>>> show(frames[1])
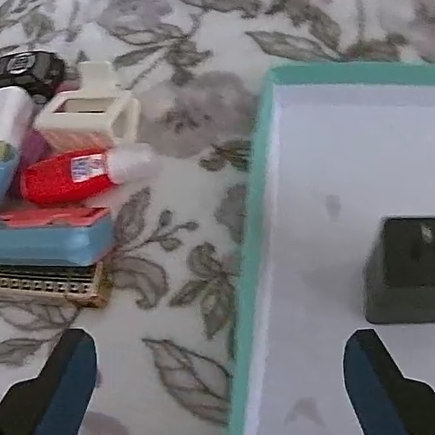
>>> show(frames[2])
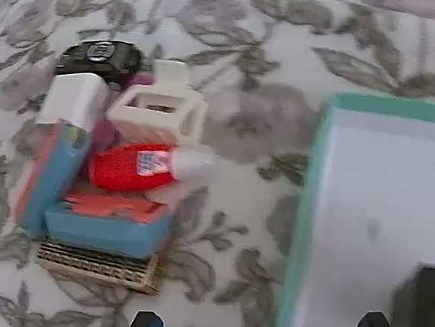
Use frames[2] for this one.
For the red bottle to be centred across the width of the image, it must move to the right.
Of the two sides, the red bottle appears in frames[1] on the left.
